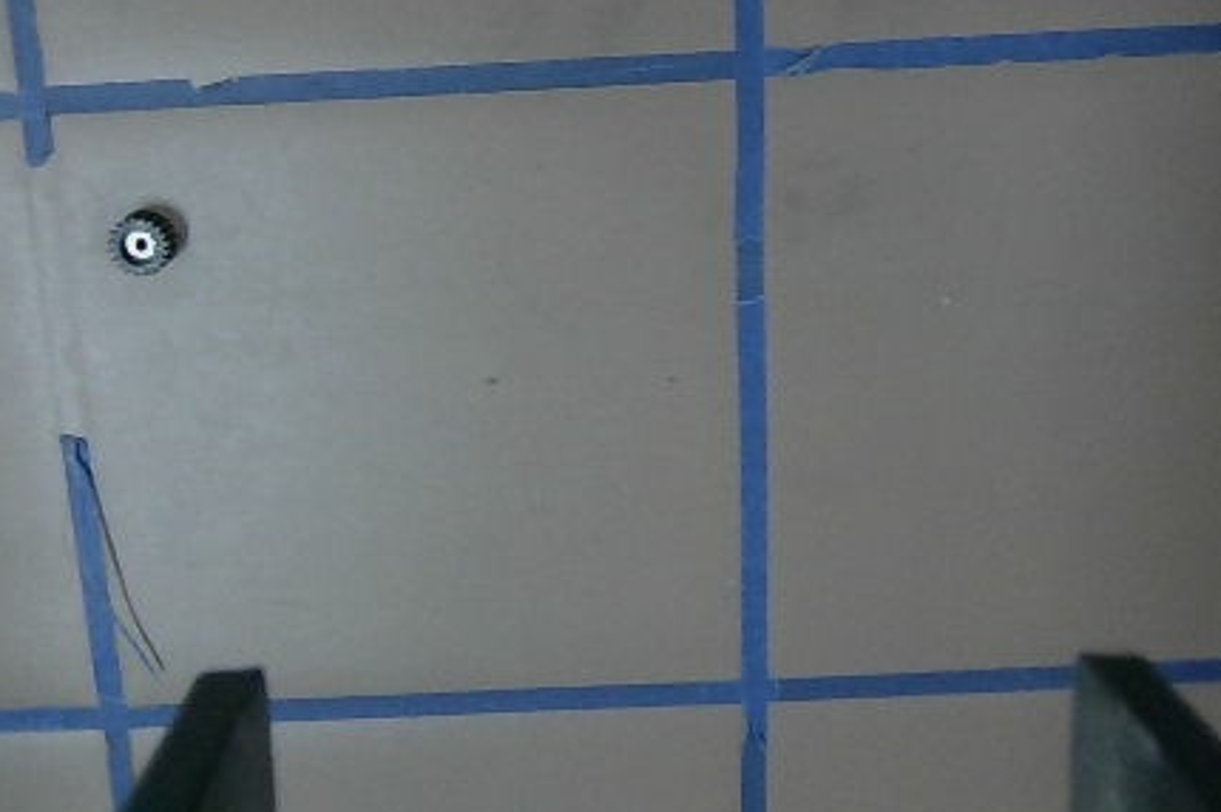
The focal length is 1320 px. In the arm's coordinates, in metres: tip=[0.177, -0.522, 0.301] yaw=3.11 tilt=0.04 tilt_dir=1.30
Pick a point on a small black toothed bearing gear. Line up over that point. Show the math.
Small black toothed bearing gear: at (151, 237)
Going straight down, the gripper lands at: (610, 246)
Offset right in the image ≈ -0.159 m
Offset up in the image ≈ 0.008 m
Image right, in the arm's axes = (cos(yaw), sin(yaw)) = (cos(3.11), sin(3.11)) = (-1.000, 0.032)
Image up, in the arm's axes = (-sin(yaw), cos(yaw)) = (-0.032, -1.000)
Move = offset right · image right + offset up · image up = -0.159 · (-1.000, 0.032) + 0.008 · (-0.032, -1.000) = (0.159, -0.013) m
Goal = tip + move = (0.177, -0.522) + (0.159, -0.013) = (0.336, -0.535) m
Distance to move = √(0.159² + (-0.013)²) = 0.160 m
Lined up before moving (within 0.02 m)? 0.160 ≥ 0.02, so no
